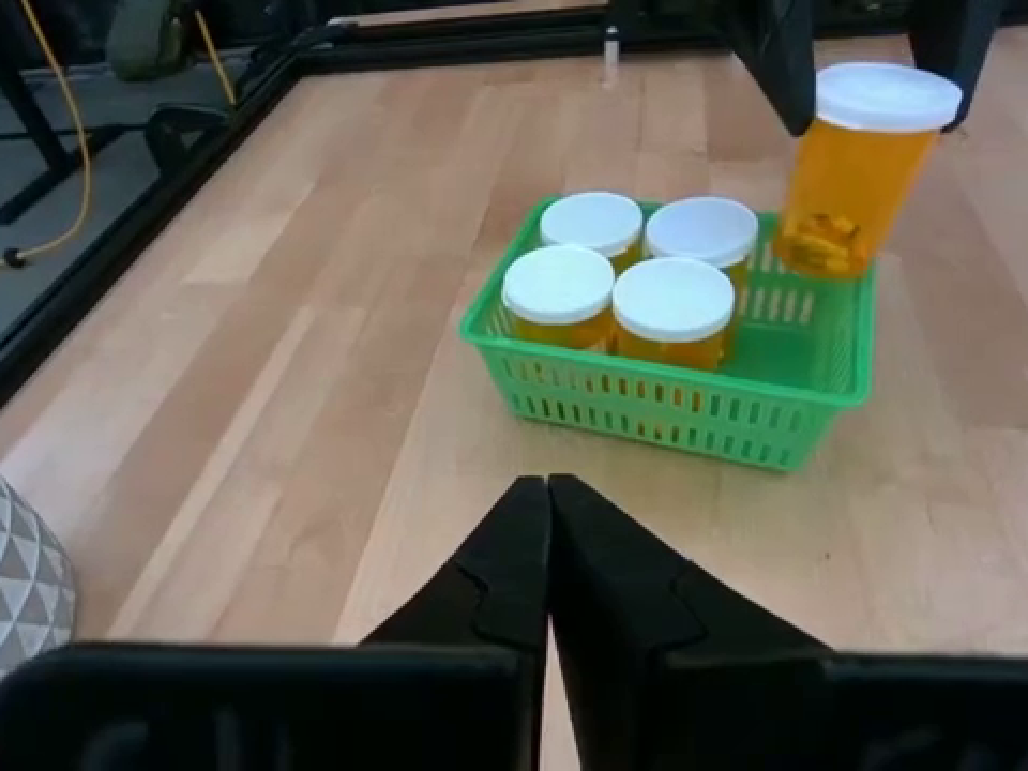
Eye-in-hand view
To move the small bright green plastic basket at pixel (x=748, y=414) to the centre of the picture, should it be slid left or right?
left
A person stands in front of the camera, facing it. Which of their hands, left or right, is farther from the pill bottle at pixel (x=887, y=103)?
right
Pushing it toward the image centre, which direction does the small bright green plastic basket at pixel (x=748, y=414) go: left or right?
left
